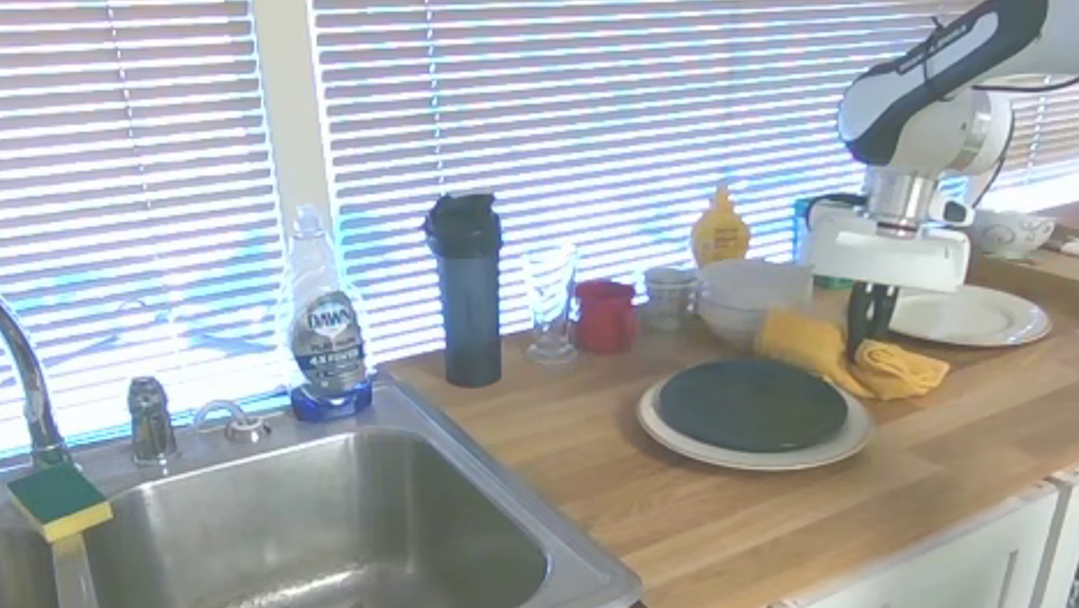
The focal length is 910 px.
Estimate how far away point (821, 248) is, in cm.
105.9
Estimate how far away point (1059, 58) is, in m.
0.765
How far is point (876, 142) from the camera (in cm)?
91.9
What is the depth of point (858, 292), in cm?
108.9
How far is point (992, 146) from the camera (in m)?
0.932
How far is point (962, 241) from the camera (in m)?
1.065
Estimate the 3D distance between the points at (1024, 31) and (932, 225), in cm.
31.5
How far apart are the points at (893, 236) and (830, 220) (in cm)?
8.0
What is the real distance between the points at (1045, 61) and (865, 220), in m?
0.297
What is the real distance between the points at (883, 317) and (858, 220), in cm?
12.4
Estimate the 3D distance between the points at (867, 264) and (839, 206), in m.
0.075
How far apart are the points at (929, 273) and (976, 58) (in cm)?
32.4
